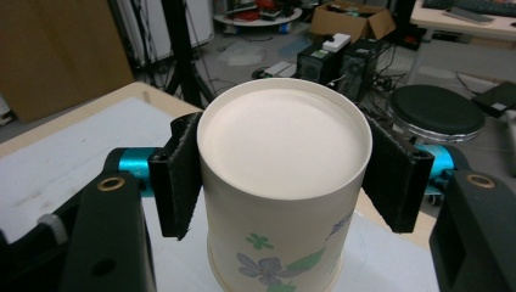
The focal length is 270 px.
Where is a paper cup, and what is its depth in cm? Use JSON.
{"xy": [282, 183], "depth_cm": 7.7}
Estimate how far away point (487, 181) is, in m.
0.068
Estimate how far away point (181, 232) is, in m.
0.085
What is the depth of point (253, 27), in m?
2.878
